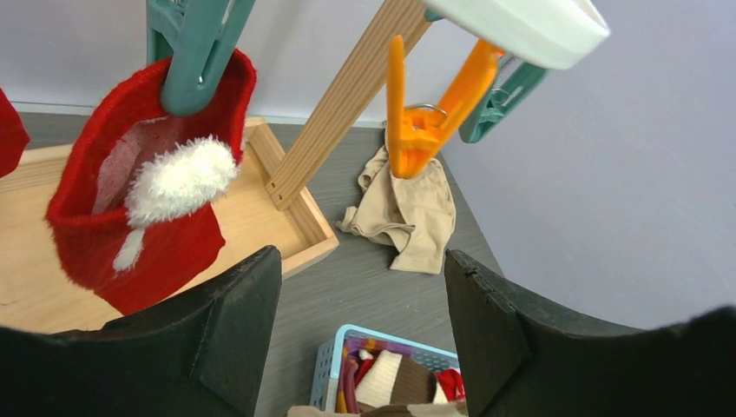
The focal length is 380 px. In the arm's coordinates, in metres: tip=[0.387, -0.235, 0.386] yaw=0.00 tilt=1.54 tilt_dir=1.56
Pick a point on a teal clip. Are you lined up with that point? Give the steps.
Teal clip: at (195, 26)
Spot straight below the gripper: (183, 407)
Gap right in the picture ≈ -0.078 m (measured parallel to the ground, though from here the point appears right of the landing spot)
Gap up in the picture ≈ 0.011 m
Picture right, in the arm's axes = (cos(yaw), sin(yaw)) = (cos(0.00), sin(0.00)) = (1.000, 0.000)
Picture up, in the arm's axes = (-sin(yaw), cos(yaw)) = (0.000, 1.000)
Move = gap right × picture right + gap up × picture up = -0.078 × (1.000, 0.000) + 0.011 × (0.000, 1.000) = (-0.078, 0.011) m
Goal = tip + move = (0.387, -0.235) + (-0.078, 0.011) = (0.309, -0.224) m
Distance to move = √((-0.078)² + 0.011²) = 0.079 m
Lined up (within 0.02 m)? 0.079 ≥ 0.02, so no
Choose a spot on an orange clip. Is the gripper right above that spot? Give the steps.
Orange clip: at (423, 125)
Spot straight below the gripper: (183, 407)
Gap right in the picture ≈ -0.004 m
Gap up in the picture ≈ 0.027 m
Picture right, in the arm's axes = (cos(yaw), sin(yaw)) = (cos(0.00), sin(0.00)) = (1.000, 0.000)
Picture up, in the arm's axes = (-sin(yaw), cos(yaw)) = (0.000, 1.000)
Move = gap right × picture right + gap up × picture up = -0.004 × (1.000, 0.000) + 0.027 × (0.000, 1.000) = (-0.004, 0.027) m
Goal = tip + move = (0.387, -0.235) + (-0.004, 0.027) = (0.383, -0.208) m
Distance to move = √((-0.004)² + 0.027²) = 0.027 m
Lined up (within 0.02 m)? 0.027 ≥ 0.02, so no
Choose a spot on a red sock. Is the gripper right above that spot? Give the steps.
Red sock: at (131, 219)
Spot straight below the gripper: (183, 407)
Gap right in the picture ≈ -0.076 m
Gap up in the picture ≈ -0.026 m (measured parallel to the ground, though from here the point appears above the landing spot)
Picture right, in the arm's axes = (cos(yaw), sin(yaw)) = (cos(0.00), sin(0.00)) = (1.000, 0.000)
Picture up, in the arm's axes = (-sin(yaw), cos(yaw)) = (0.000, 1.000)
Move = gap right × picture right + gap up × picture up = -0.076 × (1.000, 0.000) + (-0.026) × (0.000, 1.000) = (-0.076, -0.026) m
Goal = tip + move = (0.387, -0.235) + (-0.076, -0.026) = (0.311, -0.261) m
Distance to move = √((-0.076)² + (-0.026)²) = 0.080 m
Lined up (within 0.02 m)? 0.080 ≥ 0.02, so no
